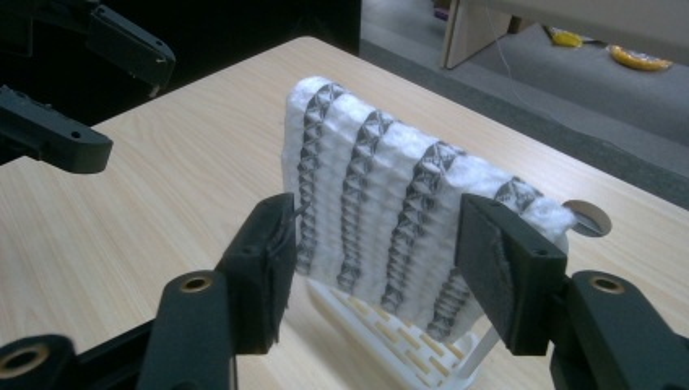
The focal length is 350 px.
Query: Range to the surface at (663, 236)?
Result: Approx. 35.1cm
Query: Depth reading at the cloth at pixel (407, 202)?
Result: Approx. 16.2cm
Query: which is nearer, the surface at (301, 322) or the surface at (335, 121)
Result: The surface at (335, 121)
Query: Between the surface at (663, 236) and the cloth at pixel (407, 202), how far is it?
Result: Approx. 35.0cm
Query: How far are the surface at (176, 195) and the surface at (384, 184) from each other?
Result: Approx. 31.8cm
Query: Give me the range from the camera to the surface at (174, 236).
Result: Approx. 36.7cm
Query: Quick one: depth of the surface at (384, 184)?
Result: Approx. 16.7cm
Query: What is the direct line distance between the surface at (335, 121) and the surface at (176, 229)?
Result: Approx. 27.3cm
